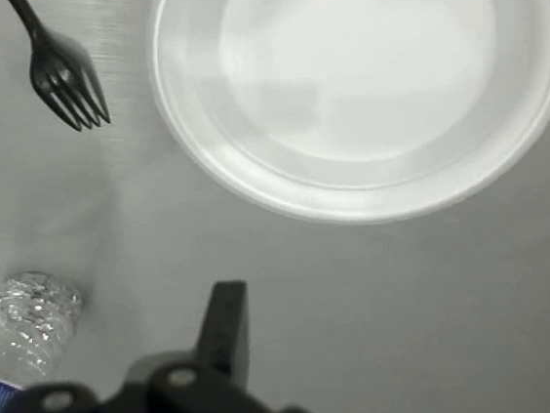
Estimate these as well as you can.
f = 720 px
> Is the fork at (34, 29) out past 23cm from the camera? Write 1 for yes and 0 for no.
1
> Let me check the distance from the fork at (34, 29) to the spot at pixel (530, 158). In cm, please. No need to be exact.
Looks like 30cm.
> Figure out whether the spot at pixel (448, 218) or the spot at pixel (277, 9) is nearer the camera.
Looks like the spot at pixel (277, 9).
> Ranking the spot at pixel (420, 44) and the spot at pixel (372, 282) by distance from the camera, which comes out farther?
The spot at pixel (372, 282), by depth.
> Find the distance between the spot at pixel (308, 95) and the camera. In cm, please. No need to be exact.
Looks like 42cm.
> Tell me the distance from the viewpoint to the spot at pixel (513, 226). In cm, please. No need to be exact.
It's about 48cm away.
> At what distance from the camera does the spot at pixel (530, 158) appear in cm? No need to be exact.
Maybe 44cm.
